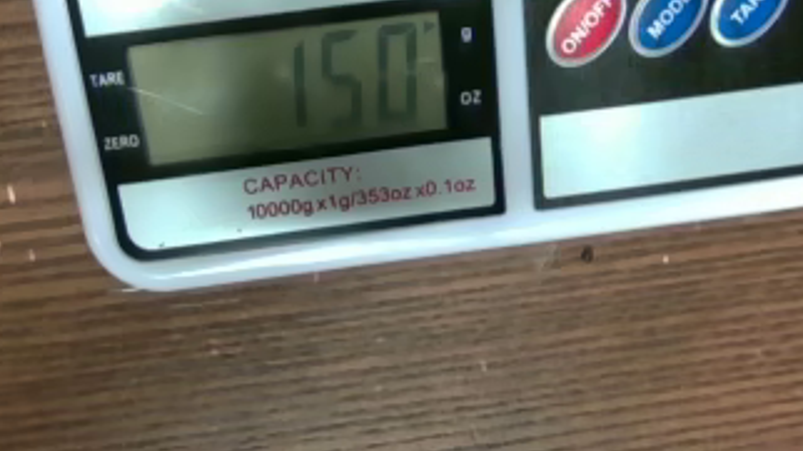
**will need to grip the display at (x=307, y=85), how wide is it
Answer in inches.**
Approximately 0.8 inches.

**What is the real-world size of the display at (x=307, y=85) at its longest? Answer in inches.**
Approximately 2.0 inches.

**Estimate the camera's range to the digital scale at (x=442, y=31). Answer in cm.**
Approximately 13.4 centimeters.

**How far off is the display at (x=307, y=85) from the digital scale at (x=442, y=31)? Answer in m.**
Approximately 0.024 meters.

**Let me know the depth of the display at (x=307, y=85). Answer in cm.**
Approximately 13.5 centimeters.

